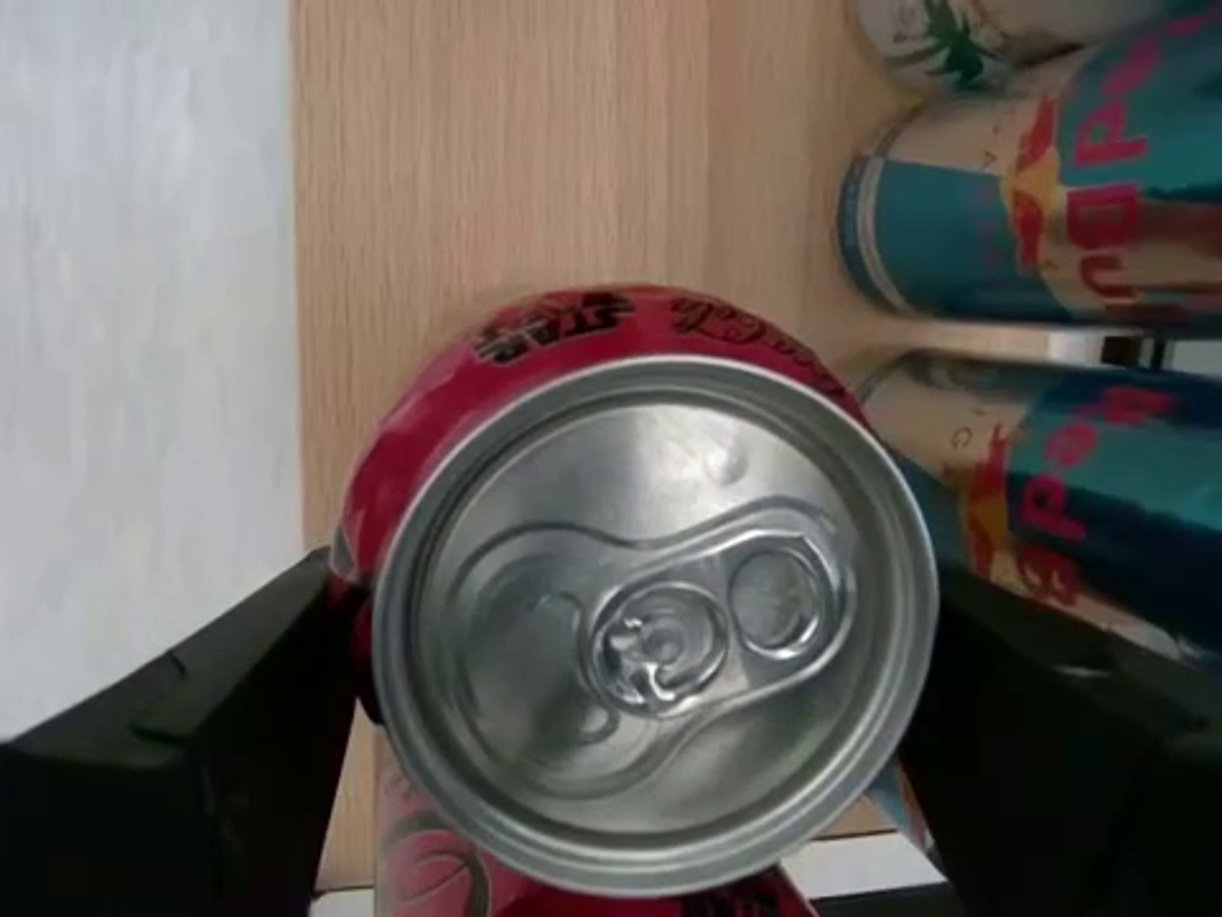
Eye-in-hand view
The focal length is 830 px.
Before I do anything, I need to know how wide the can at pixel x=632, y=548 is. 2.2 inches
Range to the can at pixel x=632, y=548? 3.2 inches
